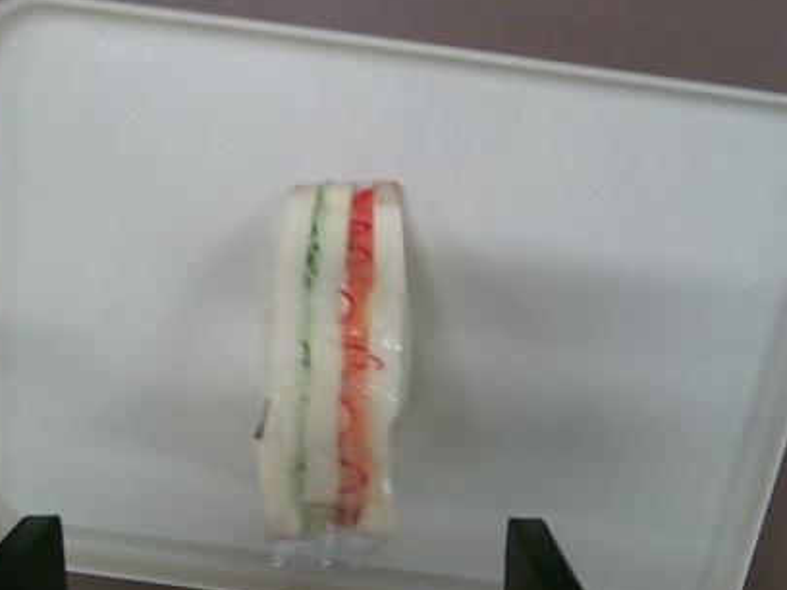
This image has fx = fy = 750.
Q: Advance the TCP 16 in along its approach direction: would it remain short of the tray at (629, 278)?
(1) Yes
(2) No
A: 2
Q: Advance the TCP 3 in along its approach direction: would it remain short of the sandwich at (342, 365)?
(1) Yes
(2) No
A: 1
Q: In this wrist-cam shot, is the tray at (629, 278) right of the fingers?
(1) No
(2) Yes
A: 2
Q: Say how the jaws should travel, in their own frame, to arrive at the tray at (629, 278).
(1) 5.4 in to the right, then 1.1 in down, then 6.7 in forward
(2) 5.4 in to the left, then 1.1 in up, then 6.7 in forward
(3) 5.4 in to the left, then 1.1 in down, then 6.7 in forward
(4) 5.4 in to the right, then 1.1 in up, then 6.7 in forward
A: 4
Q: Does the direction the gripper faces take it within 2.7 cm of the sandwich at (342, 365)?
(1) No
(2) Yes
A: 2
